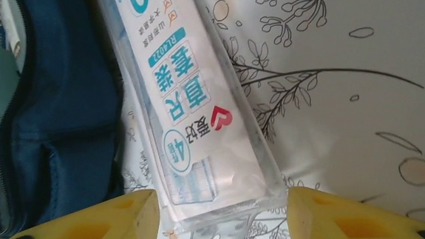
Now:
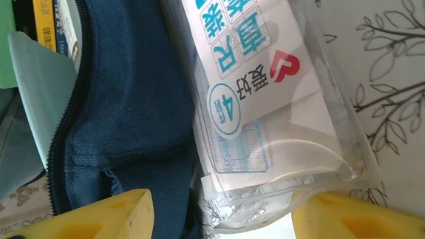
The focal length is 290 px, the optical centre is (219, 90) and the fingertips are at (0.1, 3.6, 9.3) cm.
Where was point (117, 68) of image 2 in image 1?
[56, 68]
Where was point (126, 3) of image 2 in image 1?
[63, 17]
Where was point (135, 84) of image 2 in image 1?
[70, 81]
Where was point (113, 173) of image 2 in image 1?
[51, 145]
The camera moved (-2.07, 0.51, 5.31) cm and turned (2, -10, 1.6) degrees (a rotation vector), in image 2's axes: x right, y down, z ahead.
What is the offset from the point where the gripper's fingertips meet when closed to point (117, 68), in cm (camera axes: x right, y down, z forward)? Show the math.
In image 1: (56, 68)
Lens distortion: small
Without the rotation = (56, 68) rotated by (-2, 10, -1.6) degrees = (117, 83)
Shift in y = 83 - 68 = 15 px
Pixels from centre = 83 - 90 = -7 px
Depth = (focal length * move down - pixels from centre * move ahead) / shift = (290 * 0.51 - (-7) * 5.31) / 15 = (147.9 - (-37.17)) / 15 = 185.07 / 15 = 12.3 cm
Right of the camera = (x - centre x) * depth / focal length = (117 - 219) * 12.3 / 290 = -4.3 cm
Down from the camera = (y - centre y) * depth / focal length = (68 - 90) * 12.3 / 290 = -0.9 cm
From the fingertips = (right, down, depth) - fingertips = (-4.3, -0.9, 12.3) - (0.1, 3.6, 9.3) = (-4.4, -4.5, 3.0) cm
Would closing now pinch that exact spot? no
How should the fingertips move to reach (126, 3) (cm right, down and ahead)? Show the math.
In image 1: (63, 17)
Lens distortion: small
Without the rotation = (63, 17) rotated by (-2, 10, -1.6) degrees = (122, 36)
Shift in y = 36 - 3 = 33 px
Pixels from centre = 36 - 90 = -54 px
Depth = (focal length * move down - pixels from centre * move ahead) / shift = (290 * 0.51 - (-54) * 5.31) / 33 = (147.9 - (-286.74)) / 33 = 434.64 / 33 = 13.2 cm
Right of the camera = (x - centre x) * depth / focal length = (126 - 219) * 13.2 / 290 = -4.2 cm
Down from the camera = (y - centre y) * depth / focal length = (3 - 90) * 13.2 / 290 = -4.0 cm
From the fingertips = (right, down, depth) - fingertips = (-4.2, -4.0, 13.2) - (0.1, 3.6, 9.3) = (-4.3, -7.6, 3.9) cm
Would closing now pinch that exact spot? no
